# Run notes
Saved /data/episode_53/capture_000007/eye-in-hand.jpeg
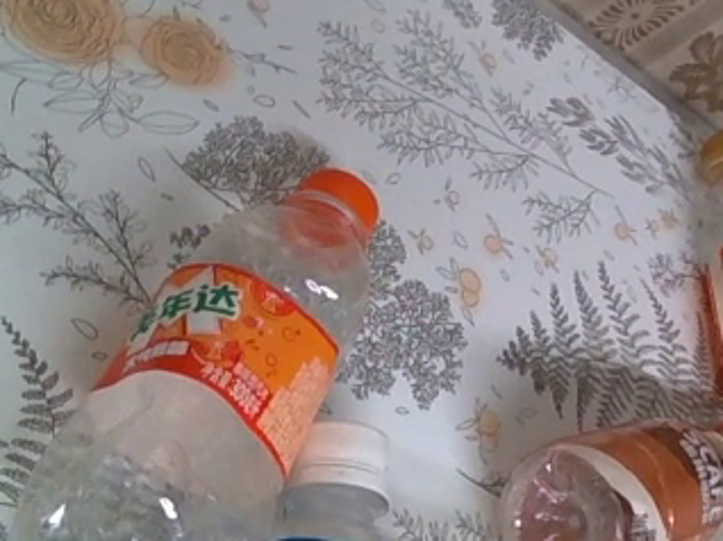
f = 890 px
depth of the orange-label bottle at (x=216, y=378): 237 mm.
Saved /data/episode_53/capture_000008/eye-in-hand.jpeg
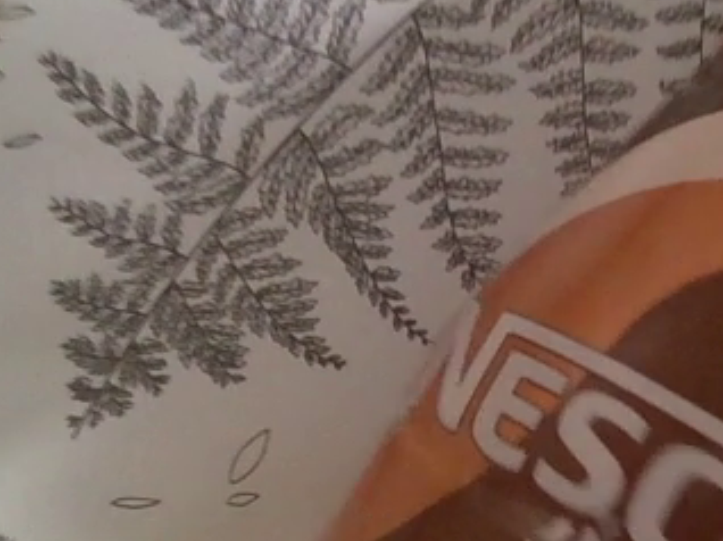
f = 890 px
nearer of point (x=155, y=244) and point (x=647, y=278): Point (x=647, y=278).
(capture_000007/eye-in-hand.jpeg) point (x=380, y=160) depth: 366 mm.
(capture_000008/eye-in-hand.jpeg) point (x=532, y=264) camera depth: 89 mm.
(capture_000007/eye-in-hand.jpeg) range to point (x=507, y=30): 437 mm.
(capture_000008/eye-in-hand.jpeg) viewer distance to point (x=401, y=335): 129 mm.
